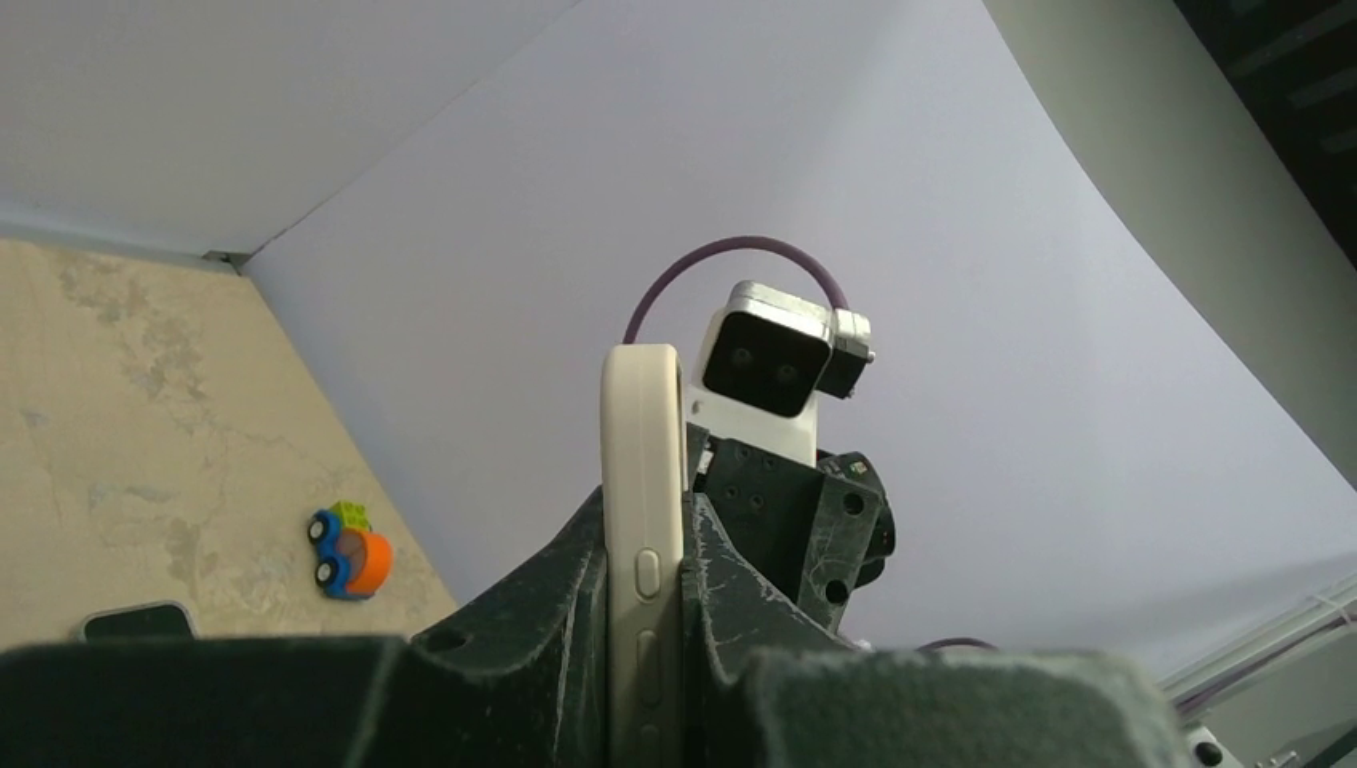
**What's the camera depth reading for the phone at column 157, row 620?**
about 20 inches

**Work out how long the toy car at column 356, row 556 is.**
about 4 inches

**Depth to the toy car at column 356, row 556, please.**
about 26 inches

